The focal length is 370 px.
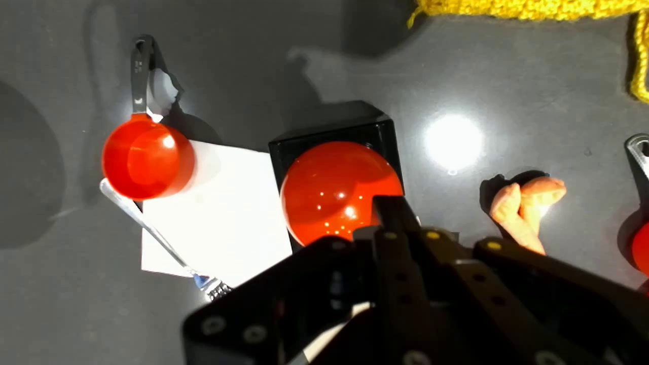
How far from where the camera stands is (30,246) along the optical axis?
16.52 inches

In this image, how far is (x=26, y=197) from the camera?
405 mm

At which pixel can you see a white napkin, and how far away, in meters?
(223, 213), 0.377 meters

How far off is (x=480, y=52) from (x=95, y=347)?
0.526 metres

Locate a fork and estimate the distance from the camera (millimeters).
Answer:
[152,230], 391 millimeters

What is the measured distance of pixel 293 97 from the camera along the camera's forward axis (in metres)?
0.343

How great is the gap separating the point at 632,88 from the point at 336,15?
9.91 inches

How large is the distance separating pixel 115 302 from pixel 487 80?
0.452 metres

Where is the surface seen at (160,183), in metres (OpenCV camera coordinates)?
(-0.163, 0.000, 0.366)

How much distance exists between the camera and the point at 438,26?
31.5 centimetres

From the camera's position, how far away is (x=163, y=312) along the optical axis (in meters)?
0.420

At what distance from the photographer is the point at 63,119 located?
0.377 metres

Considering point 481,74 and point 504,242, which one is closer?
point 504,242

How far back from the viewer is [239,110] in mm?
352

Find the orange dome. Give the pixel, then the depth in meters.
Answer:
(332, 184), 0.252 meters

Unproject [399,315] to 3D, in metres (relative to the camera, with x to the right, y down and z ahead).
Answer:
(0.016, 0.029, 0.082)

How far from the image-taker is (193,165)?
360 millimetres

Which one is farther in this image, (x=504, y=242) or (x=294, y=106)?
(x=294, y=106)

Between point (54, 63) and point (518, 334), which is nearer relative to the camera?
point (518, 334)

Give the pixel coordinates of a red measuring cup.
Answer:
(147, 159)

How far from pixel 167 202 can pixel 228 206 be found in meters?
0.065
